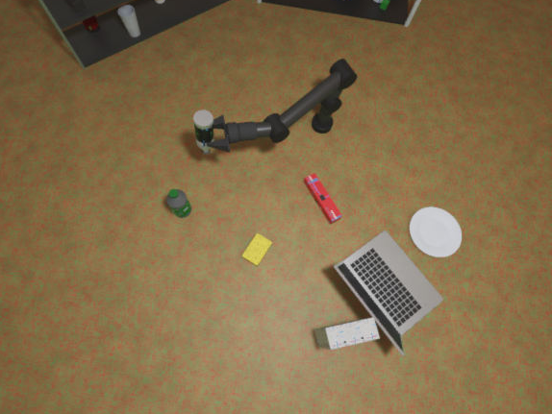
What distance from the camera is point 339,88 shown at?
1.214 m

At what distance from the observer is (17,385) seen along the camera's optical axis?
1035 mm

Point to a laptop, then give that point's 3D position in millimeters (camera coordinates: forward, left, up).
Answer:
[388, 286], at (1210, -402, -285)

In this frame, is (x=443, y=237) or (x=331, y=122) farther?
(x=331, y=122)

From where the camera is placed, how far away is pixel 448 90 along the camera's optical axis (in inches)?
61.34

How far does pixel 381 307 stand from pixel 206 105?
3.505 feet

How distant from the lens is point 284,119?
112.3 centimetres

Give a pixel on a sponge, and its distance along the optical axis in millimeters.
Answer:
(257, 250), 1213 millimeters

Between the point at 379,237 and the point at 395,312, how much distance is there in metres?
0.272

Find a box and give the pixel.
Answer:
[322,199]

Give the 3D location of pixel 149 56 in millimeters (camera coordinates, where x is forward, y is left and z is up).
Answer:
(1527, 571, 680)

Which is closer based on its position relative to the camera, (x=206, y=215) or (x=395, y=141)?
(x=206, y=215)

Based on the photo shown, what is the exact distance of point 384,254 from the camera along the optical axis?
4.112ft

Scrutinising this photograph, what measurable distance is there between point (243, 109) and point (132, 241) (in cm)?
71.1

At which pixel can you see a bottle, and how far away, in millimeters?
(204, 130), 1016 millimeters

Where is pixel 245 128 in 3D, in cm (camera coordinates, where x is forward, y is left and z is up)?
(109.2, 9.8, 25.3)

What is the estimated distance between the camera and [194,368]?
3.563 feet

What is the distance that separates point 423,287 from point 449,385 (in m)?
0.322

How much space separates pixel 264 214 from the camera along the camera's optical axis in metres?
1.292

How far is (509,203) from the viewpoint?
1374 mm

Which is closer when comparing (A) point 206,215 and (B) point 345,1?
(A) point 206,215
